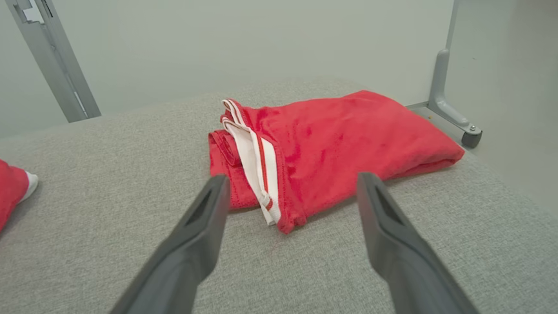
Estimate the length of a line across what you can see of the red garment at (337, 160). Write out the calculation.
Real span ≈ 23.3 cm
Edge pixels: (210, 169), (463, 153)
Span in the image = √((463 - 210)² + (169 - 153)²) = 254 px
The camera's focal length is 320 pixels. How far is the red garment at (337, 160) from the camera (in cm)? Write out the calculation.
Depth = focal length · real span / span in the image = 320 · 23.3 / 254 = 29.4 cm
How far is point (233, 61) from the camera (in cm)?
78.9
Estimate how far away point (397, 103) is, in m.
0.354
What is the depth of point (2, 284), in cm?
21.8
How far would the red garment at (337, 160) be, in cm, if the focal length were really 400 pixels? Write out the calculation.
Depth = focal length · real span / span in the image = 400 · 23.3 / 254 = 36.7 cm
